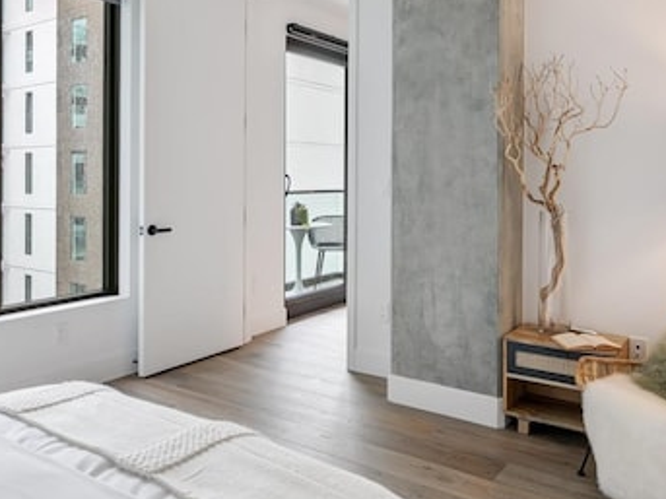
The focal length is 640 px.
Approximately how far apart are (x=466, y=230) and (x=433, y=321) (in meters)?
0.51

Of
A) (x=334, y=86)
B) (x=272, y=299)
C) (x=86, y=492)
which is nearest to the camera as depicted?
(x=86, y=492)

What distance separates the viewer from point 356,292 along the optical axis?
4089 mm

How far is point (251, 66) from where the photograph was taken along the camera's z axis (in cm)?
462

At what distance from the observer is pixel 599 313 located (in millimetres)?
3295

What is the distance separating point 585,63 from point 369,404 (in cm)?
207

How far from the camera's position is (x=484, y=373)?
10.6 ft

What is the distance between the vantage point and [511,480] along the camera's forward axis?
2.68m

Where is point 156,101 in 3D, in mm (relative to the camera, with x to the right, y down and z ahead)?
(-1067, -889, 3748)

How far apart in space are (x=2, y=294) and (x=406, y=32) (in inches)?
102

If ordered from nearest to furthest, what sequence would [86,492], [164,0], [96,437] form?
[86,492], [96,437], [164,0]

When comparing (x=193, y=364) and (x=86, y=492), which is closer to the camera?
(x=86, y=492)

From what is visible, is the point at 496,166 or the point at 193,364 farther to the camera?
the point at 193,364

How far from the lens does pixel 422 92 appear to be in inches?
131

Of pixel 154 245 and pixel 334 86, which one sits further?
pixel 334 86

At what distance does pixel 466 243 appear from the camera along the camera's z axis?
3.25 m

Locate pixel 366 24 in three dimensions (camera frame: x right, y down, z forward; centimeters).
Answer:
(20, -139, 390)

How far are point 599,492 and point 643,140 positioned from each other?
62.9 inches

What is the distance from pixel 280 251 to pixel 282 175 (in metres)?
0.61

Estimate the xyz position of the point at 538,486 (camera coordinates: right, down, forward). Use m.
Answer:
(0.80, 0.92, 2.63)

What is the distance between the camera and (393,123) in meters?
3.43

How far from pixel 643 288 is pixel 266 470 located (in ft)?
7.91

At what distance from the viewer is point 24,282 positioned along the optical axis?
366 cm
